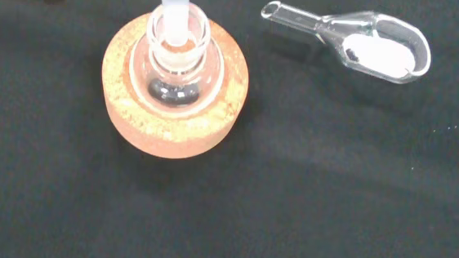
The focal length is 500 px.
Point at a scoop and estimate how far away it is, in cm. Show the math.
Position in the image: (374, 43)
Endpoints: (264, 7), (429, 62)
Size in pixels = sqrt((429 - 264)**2 + (62 - 7)**2) = 174 px
Actual size ~ 10.7 cm
Distance = focal length * actual size / size in pixels = 500 * 10.7 / 174 = 30.7 cm
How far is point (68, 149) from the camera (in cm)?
27.6
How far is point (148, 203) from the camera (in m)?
0.273
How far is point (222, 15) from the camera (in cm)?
31.6
